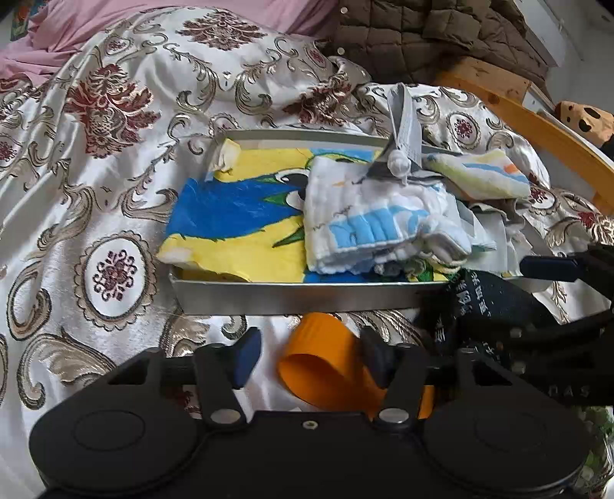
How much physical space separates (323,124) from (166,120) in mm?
256

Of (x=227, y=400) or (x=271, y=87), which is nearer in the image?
(x=227, y=400)

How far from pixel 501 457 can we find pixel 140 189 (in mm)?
314

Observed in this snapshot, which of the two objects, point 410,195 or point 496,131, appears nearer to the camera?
point 410,195

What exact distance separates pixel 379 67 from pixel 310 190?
22.85 inches

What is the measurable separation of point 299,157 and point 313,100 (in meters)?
0.19

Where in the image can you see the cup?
[326, 357]

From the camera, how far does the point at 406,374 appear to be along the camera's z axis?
0.08 meters

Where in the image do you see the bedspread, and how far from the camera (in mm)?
(114, 153), 275 mm

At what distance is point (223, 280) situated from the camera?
0.548ft

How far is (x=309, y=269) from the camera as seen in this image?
0.709 ft

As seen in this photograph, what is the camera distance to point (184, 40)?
0.35 metres

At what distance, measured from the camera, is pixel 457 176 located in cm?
22.6

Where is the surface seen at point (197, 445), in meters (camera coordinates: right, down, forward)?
(-0.024, 0.038, 0.049)

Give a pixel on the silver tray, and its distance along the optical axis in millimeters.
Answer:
[291, 299], 179 millimeters

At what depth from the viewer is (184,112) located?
0.36 meters

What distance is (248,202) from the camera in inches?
10.91

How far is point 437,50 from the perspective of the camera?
0.50 meters

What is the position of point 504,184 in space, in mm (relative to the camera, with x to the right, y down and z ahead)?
(182, -76, 217)

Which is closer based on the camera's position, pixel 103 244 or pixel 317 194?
pixel 103 244

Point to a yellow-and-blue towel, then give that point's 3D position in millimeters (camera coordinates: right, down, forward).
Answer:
[230, 214], at (-74, -46, 253)
